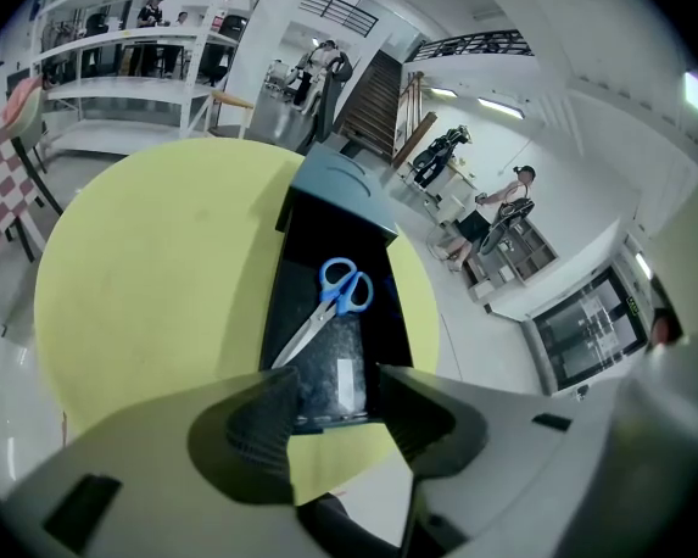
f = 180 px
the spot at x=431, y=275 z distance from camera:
1.95 m
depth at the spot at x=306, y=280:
0.20 m
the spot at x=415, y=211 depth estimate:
2.07 m
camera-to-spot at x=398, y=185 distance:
2.34 m
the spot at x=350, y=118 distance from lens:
2.55 m
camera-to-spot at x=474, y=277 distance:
2.54 m
